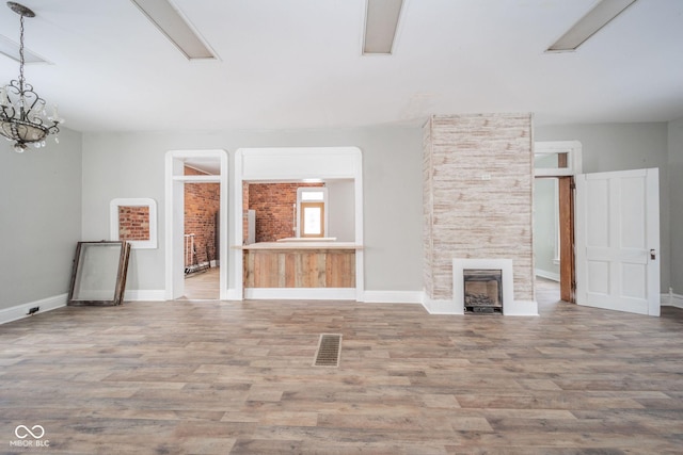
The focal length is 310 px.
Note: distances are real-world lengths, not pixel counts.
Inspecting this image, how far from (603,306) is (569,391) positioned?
3150 millimetres

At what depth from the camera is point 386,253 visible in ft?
16.5

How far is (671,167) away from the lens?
480 cm

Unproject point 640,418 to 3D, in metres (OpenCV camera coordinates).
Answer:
(1.95, 1.24, 1.99)

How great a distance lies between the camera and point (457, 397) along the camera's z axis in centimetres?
222

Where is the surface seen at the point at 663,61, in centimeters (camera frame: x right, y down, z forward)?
(321, -166, 306)

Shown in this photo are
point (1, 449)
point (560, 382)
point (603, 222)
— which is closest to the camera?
point (1, 449)

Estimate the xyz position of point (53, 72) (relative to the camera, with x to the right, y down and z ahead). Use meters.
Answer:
(-3.00, -1.62, 3.20)

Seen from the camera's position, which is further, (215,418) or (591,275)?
(591,275)

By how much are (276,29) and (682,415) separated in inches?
158

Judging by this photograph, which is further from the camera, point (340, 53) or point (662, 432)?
point (340, 53)

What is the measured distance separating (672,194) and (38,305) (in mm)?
9714

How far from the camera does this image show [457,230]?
443cm

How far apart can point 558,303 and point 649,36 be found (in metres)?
3.76

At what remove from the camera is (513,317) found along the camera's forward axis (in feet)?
14.0

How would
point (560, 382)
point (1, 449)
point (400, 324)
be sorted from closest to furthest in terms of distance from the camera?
point (1, 449) → point (560, 382) → point (400, 324)

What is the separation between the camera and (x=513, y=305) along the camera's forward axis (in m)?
4.34

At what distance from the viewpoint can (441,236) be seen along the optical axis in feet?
14.6

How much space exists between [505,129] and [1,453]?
5686 millimetres

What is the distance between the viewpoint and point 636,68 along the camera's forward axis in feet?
10.5

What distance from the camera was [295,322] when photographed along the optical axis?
3.99m

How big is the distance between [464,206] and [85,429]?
14.7 feet
